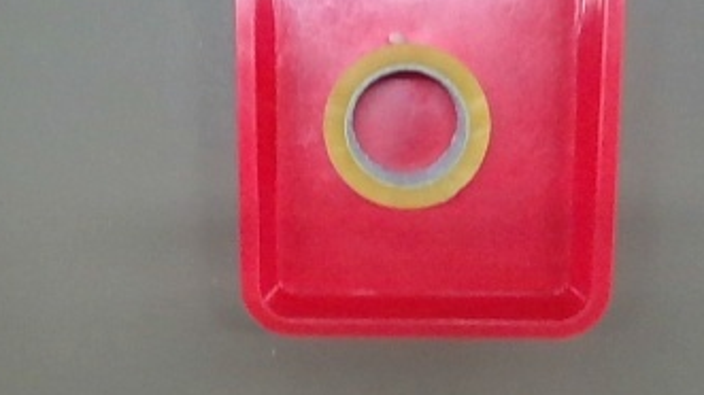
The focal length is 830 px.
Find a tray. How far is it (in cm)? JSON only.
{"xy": [283, 79], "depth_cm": 59.4}
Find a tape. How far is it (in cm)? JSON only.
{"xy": [405, 124], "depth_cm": 59.7}
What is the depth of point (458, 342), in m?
0.621
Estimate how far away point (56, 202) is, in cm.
61.5
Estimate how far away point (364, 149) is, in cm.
60.0
